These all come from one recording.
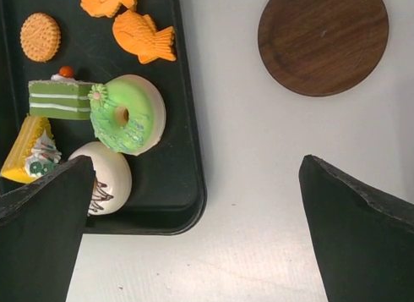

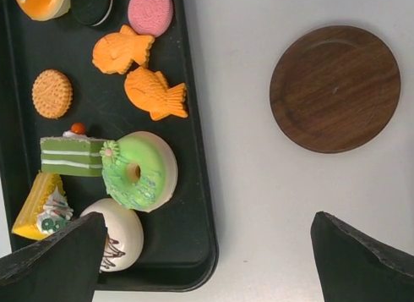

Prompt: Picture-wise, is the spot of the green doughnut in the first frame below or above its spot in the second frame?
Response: above

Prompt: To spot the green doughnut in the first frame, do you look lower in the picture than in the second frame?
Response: no

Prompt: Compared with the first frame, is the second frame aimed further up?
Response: yes

